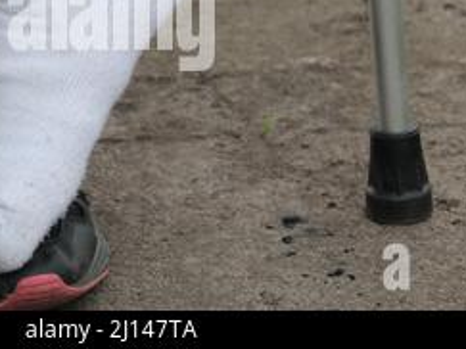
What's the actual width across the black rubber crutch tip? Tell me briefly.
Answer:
The black rubber crutch tip measures 3 centimetres across.
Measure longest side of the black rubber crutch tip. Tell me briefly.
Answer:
Measured along its longest side, the black rubber crutch tip is about 5 centimetres.
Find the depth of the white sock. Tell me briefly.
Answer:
The white sock lies at roughly 135 centimetres from the camera.
